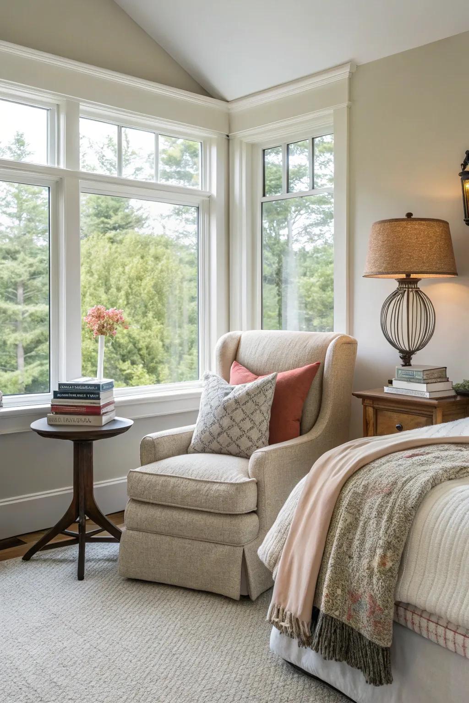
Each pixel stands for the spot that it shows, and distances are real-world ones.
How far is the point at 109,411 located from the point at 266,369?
0.84 m

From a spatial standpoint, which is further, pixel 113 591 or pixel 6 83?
pixel 6 83

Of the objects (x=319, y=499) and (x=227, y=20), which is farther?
(x=227, y=20)

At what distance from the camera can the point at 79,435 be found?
111 inches

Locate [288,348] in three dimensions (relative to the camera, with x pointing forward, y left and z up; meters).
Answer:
(3.23, -0.28, 0.01)

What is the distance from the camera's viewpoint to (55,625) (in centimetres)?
230

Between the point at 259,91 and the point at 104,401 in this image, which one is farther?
the point at 259,91

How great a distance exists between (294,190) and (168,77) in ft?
3.43

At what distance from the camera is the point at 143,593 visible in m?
2.58

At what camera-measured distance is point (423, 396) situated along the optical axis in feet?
9.14

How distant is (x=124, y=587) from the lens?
2.63 m

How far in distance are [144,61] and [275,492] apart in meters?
2.68

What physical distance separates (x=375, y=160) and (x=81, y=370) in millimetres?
1981

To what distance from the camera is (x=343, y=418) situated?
121 inches

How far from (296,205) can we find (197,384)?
4.23 feet

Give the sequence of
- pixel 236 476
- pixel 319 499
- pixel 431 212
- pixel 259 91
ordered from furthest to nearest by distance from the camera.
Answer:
1. pixel 259 91
2. pixel 431 212
3. pixel 236 476
4. pixel 319 499

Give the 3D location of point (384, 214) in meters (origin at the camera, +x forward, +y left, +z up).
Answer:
(3.31, -0.80, 0.73)

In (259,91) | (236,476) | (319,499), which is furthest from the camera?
(259,91)

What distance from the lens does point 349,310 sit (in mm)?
3482

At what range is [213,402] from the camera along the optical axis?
115 inches

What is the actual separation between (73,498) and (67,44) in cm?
241

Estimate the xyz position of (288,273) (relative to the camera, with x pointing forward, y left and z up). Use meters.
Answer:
(3.93, -0.34, 0.49)

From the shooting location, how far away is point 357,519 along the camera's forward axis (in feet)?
5.57
